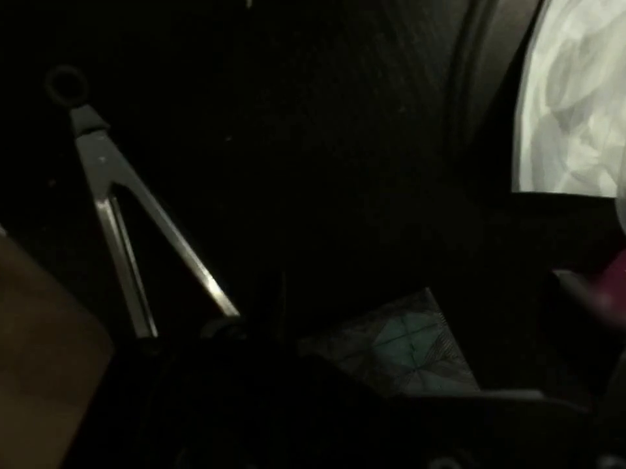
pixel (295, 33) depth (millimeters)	265
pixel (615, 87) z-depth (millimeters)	283
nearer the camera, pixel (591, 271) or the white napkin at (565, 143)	white napkin at (565, 143)
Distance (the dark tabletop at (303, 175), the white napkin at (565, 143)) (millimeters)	161
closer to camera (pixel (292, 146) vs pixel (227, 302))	pixel (292, 146)
